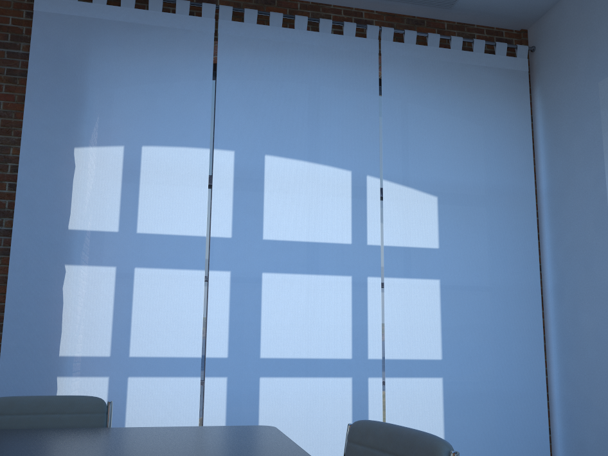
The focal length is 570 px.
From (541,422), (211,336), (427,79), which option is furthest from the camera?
(427,79)

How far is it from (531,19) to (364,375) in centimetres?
341

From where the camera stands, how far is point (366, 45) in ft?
15.6

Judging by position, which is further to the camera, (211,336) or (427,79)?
(427,79)

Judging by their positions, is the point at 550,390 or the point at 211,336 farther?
the point at 550,390

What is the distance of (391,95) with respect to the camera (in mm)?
4716

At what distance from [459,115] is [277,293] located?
85.3 inches

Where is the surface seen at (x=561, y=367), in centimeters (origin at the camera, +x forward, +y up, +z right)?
(445, -110, 202)

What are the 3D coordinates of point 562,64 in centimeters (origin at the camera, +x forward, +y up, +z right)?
(473, 133, 210)

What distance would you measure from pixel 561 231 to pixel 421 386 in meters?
1.68

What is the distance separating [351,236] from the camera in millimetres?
4398

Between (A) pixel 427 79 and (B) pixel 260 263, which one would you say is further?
(A) pixel 427 79

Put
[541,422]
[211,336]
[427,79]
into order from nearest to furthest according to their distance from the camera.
[211,336] < [541,422] < [427,79]

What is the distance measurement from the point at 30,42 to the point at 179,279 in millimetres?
2077

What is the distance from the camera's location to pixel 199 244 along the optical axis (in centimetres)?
413

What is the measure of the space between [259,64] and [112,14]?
3.77ft

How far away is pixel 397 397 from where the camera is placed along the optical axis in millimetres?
4222

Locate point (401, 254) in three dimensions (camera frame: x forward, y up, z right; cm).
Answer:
(446, -20, 76)

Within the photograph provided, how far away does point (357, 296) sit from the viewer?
4.31 meters

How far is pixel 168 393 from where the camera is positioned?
3876mm

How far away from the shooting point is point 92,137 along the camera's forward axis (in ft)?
13.5

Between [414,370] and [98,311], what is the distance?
7.71 ft

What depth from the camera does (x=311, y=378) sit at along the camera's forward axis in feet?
13.5
